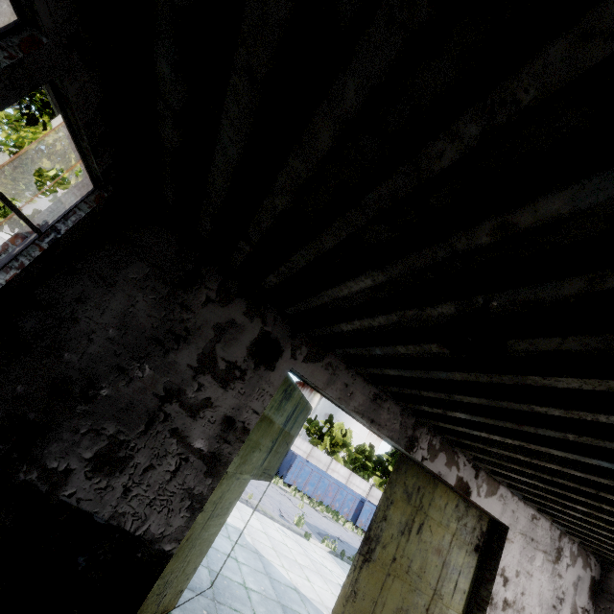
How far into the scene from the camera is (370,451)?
4059 cm

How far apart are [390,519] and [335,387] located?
2620mm

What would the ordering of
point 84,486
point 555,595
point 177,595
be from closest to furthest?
point 84,486 → point 177,595 → point 555,595

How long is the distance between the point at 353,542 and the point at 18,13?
82.3 feet

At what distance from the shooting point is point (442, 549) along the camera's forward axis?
18.6ft

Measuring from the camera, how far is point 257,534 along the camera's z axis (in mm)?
10453

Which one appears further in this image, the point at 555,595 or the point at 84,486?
the point at 555,595

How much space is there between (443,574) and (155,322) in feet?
21.8

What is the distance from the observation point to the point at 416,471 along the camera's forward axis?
5695 mm

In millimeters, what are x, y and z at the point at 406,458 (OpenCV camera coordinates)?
(1827, 2780, 5648)

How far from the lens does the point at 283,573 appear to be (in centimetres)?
887

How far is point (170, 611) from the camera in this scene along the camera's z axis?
4.71m

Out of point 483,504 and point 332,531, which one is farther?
point 332,531

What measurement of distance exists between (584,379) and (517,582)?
248 inches

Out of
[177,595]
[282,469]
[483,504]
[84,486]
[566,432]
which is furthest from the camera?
[282,469]

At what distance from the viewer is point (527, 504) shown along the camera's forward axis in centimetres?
631

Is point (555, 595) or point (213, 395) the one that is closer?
point (213, 395)

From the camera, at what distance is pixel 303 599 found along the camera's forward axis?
814 cm

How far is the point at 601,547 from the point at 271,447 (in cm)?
678

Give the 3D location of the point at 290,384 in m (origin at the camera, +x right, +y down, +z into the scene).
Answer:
(-0.30, 1.36, 5.41)

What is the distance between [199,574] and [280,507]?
11.4 m

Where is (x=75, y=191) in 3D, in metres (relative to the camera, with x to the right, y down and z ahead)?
(-2.67, -1.33, 3.54)

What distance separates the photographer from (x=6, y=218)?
28.1 m
